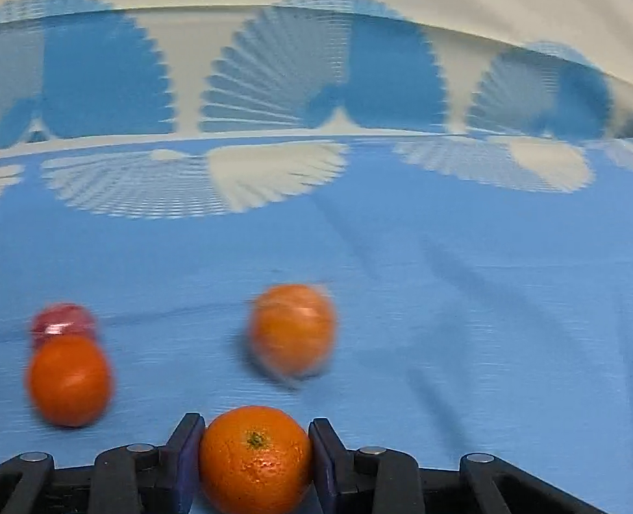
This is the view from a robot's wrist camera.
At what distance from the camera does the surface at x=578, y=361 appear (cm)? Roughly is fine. I'd say 21 cm.
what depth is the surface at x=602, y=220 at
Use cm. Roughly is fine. It's roughly 36 cm from the lens.
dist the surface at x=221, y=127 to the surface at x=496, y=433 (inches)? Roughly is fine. ~15 in
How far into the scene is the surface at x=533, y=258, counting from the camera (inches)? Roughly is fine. 12 in, roughly.
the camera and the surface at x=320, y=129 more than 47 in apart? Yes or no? No
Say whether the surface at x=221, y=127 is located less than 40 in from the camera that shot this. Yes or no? Yes
